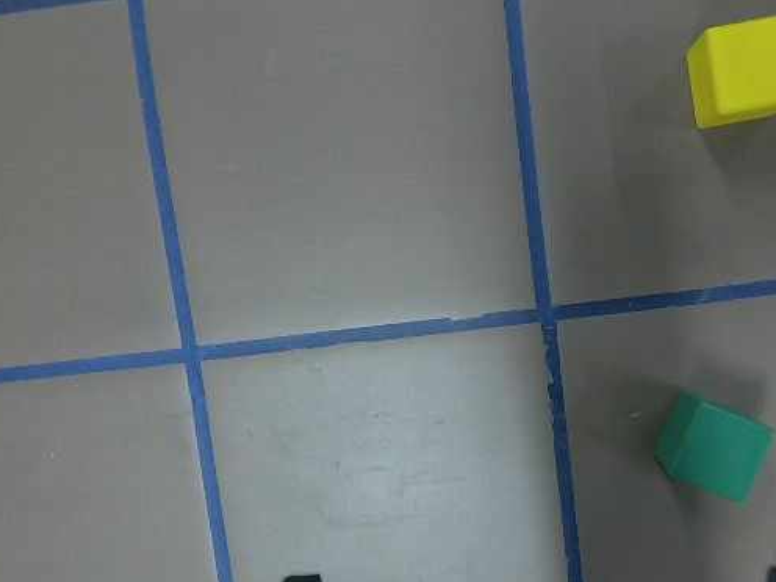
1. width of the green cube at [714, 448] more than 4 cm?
yes
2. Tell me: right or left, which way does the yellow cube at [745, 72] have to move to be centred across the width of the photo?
left
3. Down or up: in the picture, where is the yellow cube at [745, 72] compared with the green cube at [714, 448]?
up
